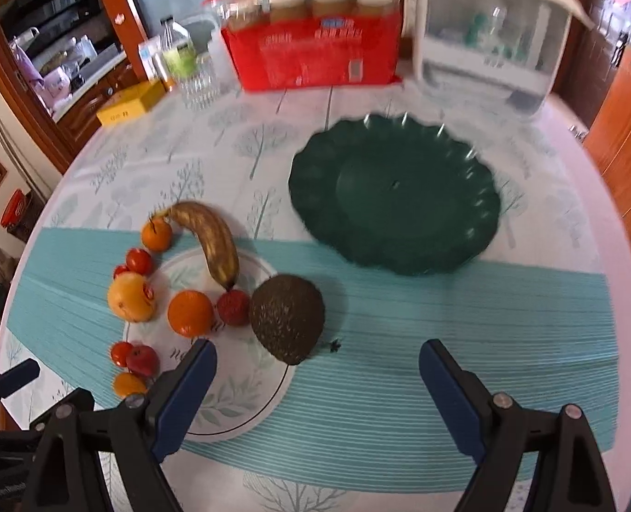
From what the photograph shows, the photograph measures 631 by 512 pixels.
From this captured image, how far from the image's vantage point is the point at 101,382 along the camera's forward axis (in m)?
0.233

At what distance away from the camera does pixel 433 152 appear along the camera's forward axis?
0.323 meters

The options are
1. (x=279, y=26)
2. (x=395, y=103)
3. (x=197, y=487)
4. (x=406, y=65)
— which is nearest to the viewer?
(x=197, y=487)

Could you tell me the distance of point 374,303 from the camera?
0.830 ft

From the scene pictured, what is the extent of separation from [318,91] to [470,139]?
0.894 feet

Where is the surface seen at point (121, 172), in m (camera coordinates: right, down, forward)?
(-0.351, -0.154, 0.406)

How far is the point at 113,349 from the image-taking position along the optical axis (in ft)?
0.746

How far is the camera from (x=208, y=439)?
0.204 m

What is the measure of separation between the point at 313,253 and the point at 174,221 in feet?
0.554

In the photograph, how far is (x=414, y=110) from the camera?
0.393m

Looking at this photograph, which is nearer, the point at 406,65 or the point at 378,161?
the point at 378,161

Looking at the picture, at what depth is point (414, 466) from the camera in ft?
0.580

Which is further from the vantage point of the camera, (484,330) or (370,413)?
(484,330)

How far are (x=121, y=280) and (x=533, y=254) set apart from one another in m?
0.451

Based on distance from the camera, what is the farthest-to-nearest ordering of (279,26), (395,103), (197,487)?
(395,103) > (279,26) > (197,487)

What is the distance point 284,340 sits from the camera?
203 millimetres

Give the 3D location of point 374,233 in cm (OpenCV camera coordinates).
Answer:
(5.9, -2.2, 27.9)

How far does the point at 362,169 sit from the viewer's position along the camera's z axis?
0.323 meters

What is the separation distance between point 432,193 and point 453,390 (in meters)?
0.260

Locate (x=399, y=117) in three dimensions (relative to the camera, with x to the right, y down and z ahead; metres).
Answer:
(0.115, -0.192, 0.342)

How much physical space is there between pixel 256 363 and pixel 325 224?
148 mm

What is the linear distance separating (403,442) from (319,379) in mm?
93

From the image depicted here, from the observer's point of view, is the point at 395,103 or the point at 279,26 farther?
the point at 395,103
